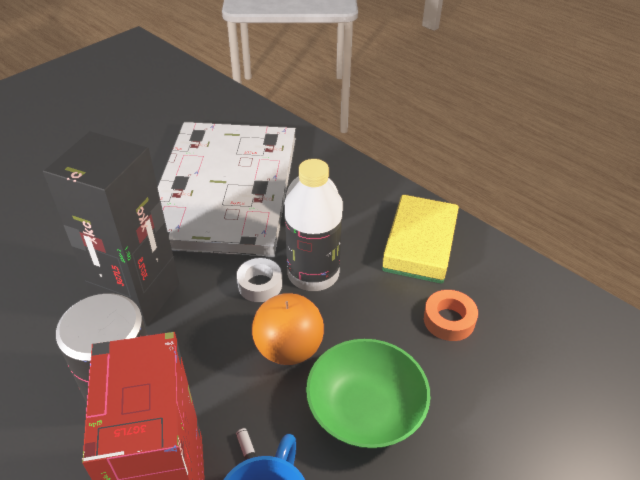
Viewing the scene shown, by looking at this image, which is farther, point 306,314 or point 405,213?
point 405,213

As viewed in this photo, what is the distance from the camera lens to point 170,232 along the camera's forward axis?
76.6 centimetres

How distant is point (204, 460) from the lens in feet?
1.904

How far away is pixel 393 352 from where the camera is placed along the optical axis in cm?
63.4

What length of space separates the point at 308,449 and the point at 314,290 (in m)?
0.195

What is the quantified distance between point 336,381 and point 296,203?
18.7cm

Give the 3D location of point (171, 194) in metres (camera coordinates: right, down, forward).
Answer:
(-0.194, -0.059, 0.815)

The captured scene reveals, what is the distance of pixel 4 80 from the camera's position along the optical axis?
104.4 centimetres

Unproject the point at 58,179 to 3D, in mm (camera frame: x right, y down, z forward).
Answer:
(-236, -55, 564)

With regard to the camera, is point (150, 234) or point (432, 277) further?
point (432, 277)

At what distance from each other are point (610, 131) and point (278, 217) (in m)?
1.975

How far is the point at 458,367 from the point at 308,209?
228 millimetres

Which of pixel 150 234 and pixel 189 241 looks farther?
pixel 189 241

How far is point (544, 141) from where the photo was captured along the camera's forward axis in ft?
7.551

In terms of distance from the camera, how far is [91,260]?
0.637 m

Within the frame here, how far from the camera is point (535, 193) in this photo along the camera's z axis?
6.870 feet

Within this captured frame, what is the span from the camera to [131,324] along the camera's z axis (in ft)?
1.816

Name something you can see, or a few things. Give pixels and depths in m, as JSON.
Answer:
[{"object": "bowl", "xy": [368, 393], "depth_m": 0.627}, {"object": "book", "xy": [226, 188], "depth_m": 0.825}]
